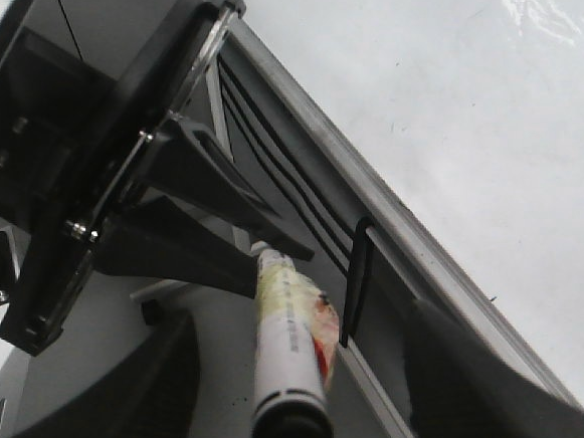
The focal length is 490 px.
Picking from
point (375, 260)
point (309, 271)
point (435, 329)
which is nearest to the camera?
point (435, 329)

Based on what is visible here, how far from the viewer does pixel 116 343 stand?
124.6 cm

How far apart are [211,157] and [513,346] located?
0.668 ft

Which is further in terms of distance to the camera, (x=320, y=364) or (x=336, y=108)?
(x=336, y=108)

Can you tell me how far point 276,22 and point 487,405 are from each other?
45.5 cm

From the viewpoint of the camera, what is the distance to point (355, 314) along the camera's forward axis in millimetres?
636

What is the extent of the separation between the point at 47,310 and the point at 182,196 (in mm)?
70

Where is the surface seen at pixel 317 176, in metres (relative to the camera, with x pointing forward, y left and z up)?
(0.544, -0.028, 0.047)

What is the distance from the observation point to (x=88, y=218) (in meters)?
0.174

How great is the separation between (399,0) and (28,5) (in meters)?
0.267

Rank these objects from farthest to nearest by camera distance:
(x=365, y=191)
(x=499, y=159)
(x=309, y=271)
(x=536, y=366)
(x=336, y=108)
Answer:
(x=309, y=271) > (x=336, y=108) > (x=365, y=191) > (x=499, y=159) > (x=536, y=366)

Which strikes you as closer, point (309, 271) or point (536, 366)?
point (536, 366)

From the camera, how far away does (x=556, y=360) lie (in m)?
0.266

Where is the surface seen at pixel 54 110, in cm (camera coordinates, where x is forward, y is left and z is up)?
(16.6, 7.9, 3.6)

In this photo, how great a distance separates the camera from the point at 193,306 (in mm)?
1287

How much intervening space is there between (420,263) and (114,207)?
8.44 inches

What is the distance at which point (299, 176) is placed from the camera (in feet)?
1.957

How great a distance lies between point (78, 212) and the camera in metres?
0.175

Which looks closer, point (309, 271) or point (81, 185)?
point (81, 185)

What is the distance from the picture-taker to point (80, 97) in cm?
17.0

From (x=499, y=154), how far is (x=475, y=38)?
0.076 m

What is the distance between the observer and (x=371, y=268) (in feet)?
1.715

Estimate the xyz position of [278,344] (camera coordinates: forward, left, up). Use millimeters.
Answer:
(101, 3, -25)
